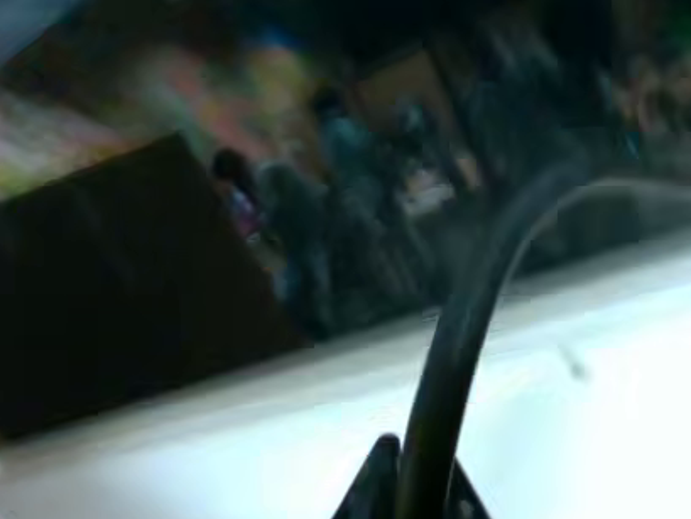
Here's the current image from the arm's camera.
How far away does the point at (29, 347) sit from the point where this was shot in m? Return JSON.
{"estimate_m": 0.949}
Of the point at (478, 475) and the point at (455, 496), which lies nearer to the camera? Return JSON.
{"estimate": "point at (455, 496)"}
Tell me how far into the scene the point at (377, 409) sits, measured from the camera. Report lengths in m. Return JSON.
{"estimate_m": 0.582}
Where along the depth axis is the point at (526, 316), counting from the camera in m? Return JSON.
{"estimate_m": 0.483}
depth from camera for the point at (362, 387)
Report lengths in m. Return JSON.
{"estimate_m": 0.577}
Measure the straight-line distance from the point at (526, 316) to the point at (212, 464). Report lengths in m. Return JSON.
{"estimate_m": 0.449}
